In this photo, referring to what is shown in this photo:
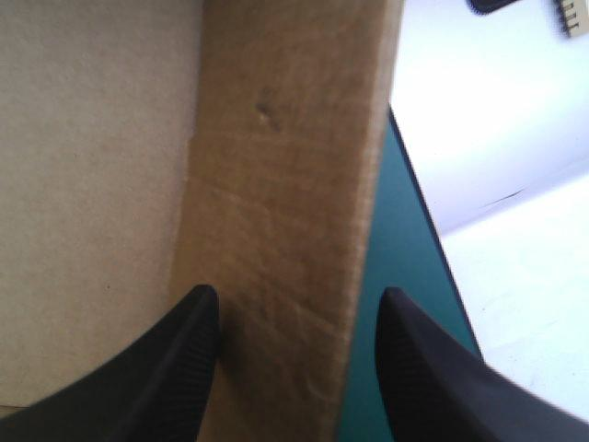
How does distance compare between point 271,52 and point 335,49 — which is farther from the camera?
point 271,52

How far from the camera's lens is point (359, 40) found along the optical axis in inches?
3.45

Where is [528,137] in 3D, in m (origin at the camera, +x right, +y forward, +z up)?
(0.114, 0.221, 0.030)

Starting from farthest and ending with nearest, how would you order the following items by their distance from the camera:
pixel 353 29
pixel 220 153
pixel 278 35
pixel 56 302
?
pixel 56 302
pixel 220 153
pixel 278 35
pixel 353 29

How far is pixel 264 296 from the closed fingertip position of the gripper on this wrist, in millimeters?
15

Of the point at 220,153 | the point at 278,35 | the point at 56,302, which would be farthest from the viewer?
the point at 56,302

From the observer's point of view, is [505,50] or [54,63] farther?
[505,50]

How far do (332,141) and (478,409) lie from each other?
5.3cm

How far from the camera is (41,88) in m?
0.171

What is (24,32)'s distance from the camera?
0.168 metres

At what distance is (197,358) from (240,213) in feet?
0.139

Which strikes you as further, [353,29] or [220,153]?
[220,153]

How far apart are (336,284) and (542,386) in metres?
0.198

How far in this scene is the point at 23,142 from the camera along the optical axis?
0.565 ft

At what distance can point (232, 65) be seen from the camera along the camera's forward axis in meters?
0.140

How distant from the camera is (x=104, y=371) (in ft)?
0.257

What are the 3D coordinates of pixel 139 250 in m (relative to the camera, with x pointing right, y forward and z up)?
(-0.061, 0.181, -0.020)

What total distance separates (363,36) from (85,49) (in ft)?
0.415

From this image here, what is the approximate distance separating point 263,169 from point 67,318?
0.118 metres

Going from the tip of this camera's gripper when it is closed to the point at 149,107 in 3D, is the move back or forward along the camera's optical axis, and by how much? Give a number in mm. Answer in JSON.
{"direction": "forward", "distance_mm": 53}

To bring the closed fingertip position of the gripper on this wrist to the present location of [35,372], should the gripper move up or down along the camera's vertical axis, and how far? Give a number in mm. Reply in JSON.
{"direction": "down", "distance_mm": 37}

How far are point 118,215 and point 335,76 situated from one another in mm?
119

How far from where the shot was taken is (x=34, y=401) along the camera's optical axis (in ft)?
0.602

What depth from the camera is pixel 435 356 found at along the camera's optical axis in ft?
0.281

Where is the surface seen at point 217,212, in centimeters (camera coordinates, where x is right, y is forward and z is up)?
(-2.4, 14.3, -0.4)

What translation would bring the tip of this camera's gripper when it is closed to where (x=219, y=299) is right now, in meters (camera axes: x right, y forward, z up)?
(-0.024, 0.015, 0.002)

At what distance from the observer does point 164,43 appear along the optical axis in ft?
0.568
